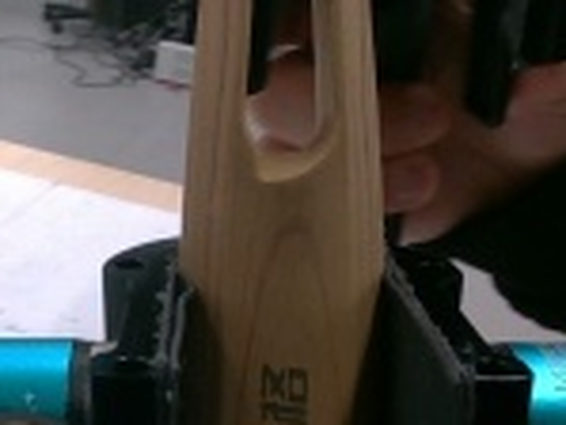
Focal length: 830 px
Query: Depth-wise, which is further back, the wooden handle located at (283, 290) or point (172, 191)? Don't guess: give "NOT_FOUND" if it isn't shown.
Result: Point (172, 191)
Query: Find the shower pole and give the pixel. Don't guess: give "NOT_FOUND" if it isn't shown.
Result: NOT_FOUND
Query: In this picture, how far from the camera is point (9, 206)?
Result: 52.5 centimeters
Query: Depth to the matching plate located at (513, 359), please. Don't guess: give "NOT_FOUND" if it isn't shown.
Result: NOT_FOUND
